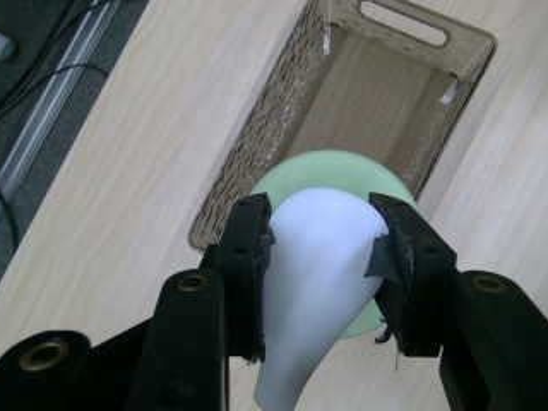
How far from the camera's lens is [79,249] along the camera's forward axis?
41.8 cm

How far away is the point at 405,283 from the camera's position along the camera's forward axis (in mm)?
82

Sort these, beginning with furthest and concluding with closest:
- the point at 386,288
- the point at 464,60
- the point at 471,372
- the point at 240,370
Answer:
the point at 240,370 > the point at 464,60 > the point at 386,288 > the point at 471,372

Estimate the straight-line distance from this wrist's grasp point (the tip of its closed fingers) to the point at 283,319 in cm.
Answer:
3.1

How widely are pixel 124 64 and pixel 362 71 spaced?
10.32 inches

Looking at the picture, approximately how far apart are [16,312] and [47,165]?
2.753 feet

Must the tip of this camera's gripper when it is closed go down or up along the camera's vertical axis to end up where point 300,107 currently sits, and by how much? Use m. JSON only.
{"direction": "up", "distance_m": 0.108}

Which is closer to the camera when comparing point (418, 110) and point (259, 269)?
point (259, 269)

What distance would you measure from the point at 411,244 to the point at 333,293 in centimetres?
2.3

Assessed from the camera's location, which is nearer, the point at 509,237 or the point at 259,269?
the point at 259,269

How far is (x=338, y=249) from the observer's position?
94 millimetres

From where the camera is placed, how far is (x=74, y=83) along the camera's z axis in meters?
1.121

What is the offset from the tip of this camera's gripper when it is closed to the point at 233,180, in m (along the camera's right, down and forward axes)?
(-0.051, -0.031, 0.238)

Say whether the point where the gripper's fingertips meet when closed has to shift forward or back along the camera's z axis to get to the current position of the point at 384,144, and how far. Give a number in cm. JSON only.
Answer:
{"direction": "forward", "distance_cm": 25.3}

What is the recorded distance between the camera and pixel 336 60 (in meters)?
0.377

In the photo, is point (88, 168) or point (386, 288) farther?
point (88, 168)

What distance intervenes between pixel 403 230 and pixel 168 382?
62 mm

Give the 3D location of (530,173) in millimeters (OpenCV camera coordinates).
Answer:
(243, -30, 342)

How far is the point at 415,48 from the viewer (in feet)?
1.146

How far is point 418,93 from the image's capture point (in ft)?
1.190

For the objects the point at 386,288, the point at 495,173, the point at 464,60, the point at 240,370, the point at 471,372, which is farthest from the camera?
the point at 240,370

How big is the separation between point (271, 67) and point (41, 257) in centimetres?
33.1

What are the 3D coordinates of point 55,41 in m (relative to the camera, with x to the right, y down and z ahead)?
(-0.655, -0.491, 1.130)

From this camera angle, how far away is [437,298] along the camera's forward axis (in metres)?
0.079

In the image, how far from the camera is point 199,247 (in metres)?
0.322

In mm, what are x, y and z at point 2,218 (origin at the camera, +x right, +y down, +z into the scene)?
(-820, 39, 1143)

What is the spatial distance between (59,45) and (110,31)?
0.168m
